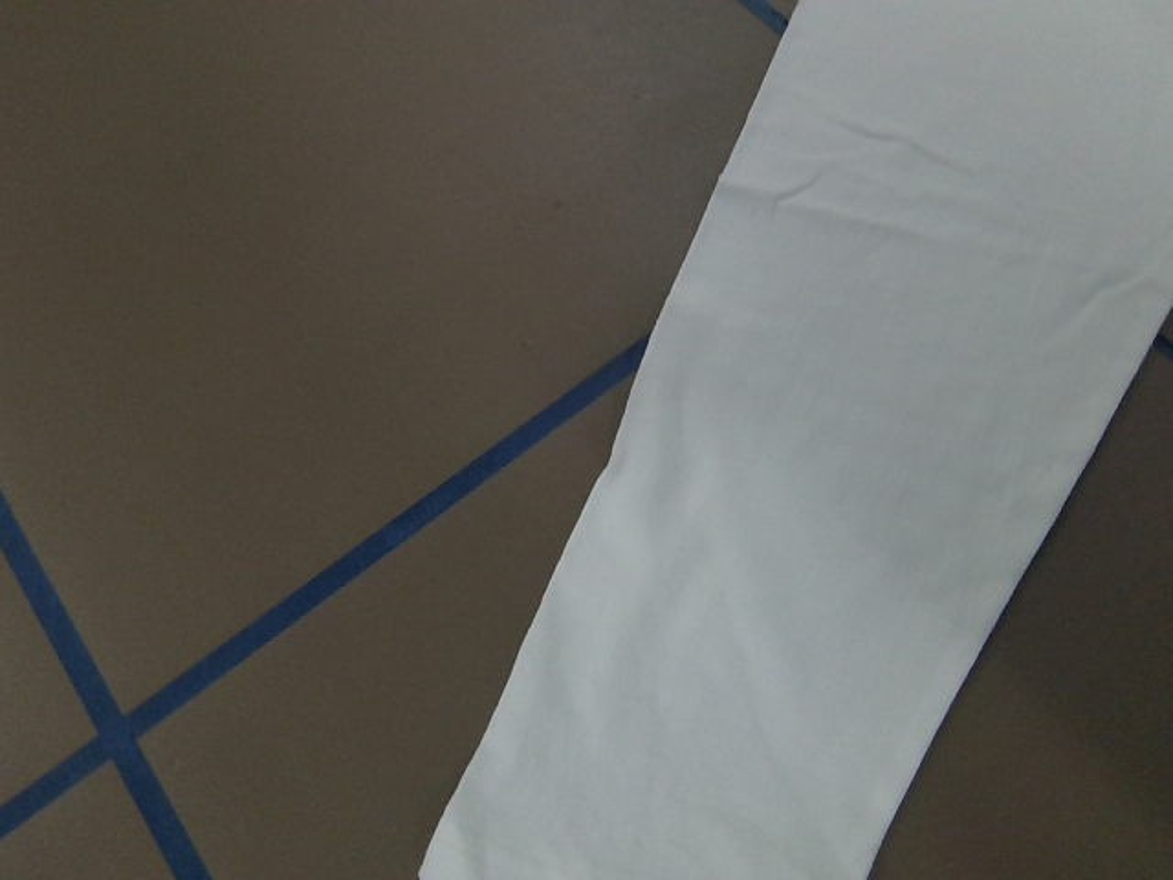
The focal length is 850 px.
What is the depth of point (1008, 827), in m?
0.276
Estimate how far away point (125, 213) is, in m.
0.386
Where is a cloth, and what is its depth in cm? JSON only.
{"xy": [922, 294], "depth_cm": 34.7}
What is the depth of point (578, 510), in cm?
32.4
